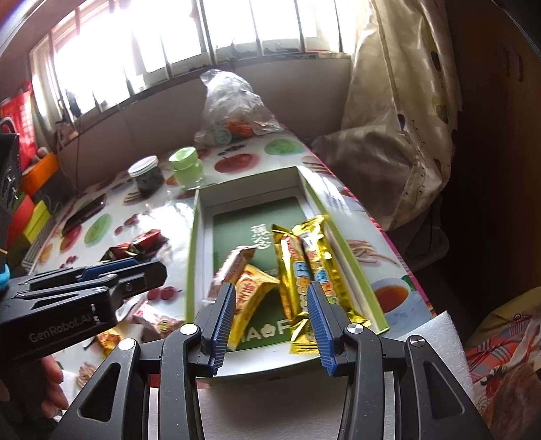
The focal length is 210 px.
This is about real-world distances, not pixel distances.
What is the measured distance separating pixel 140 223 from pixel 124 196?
0.17 metres

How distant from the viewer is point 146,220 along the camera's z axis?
327mm

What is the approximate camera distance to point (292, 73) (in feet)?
1.82

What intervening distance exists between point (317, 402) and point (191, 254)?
0.585 feet

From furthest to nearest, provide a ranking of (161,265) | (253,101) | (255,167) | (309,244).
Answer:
(253,101)
(255,167)
(309,244)
(161,265)

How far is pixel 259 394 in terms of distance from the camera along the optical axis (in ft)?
0.40

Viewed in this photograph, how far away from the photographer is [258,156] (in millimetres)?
431

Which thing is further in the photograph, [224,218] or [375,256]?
[224,218]

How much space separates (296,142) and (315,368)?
441 millimetres

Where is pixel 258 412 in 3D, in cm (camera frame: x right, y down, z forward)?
(-0.9, 14.2, 11.0)

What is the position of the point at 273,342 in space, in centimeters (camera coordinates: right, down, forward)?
(0.3, 10.2, 15.8)

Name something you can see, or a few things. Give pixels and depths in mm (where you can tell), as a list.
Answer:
- pink-white bar (232,267): 197 mm
- pink-white candy (155,317): 169 mm
- shallow green-rimmed box (192,256): 208 mm
- yellow packet (253,291): 177 mm
- dark phone (84,213)

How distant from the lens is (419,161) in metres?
0.46

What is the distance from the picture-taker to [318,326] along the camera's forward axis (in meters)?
0.09

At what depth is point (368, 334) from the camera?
70 millimetres

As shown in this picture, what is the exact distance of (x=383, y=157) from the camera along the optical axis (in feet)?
1.68

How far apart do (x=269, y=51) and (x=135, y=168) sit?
0.53m

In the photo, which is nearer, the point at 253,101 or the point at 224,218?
the point at 224,218
